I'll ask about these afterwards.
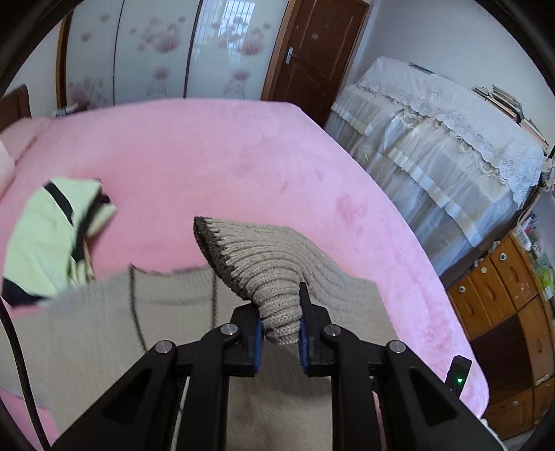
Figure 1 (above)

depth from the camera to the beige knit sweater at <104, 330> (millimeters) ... 209
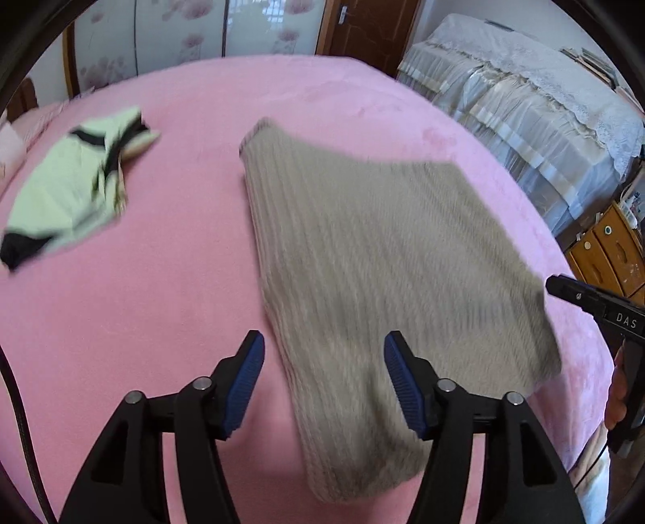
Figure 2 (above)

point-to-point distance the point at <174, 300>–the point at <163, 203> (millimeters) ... 131
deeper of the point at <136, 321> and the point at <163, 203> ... point at <163, 203>
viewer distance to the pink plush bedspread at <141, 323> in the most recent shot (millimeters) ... 166
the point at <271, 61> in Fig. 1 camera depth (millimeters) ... 1361
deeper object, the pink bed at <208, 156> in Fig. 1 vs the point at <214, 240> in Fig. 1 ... pink bed at <208, 156> in Fig. 1
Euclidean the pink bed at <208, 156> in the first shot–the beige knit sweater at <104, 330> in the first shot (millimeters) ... 512
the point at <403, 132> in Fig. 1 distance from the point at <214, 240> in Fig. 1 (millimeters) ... 1236
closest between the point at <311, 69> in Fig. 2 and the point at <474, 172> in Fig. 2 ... point at <474, 172> in Fig. 2
